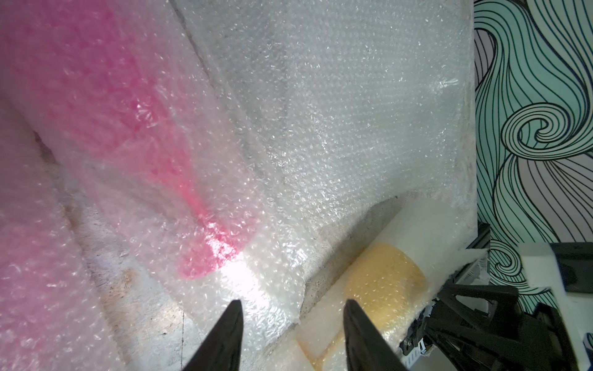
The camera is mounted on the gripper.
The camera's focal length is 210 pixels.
<question>Looking at the image, does the bubble wrap sheet at pixel (x=346, y=78) sit to the right of the end effector? (Y/N)</question>
<answer>Y</answer>
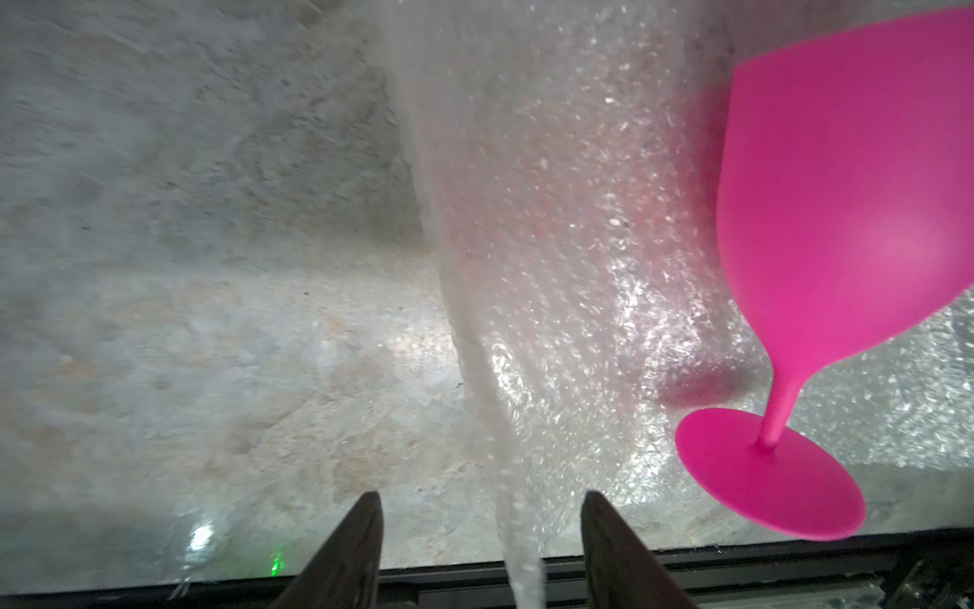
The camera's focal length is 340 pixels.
<question>Looking at the image, does the bubble wrap tube sit to the right of the end effector? (Y/N)</question>
<answer>Y</answer>
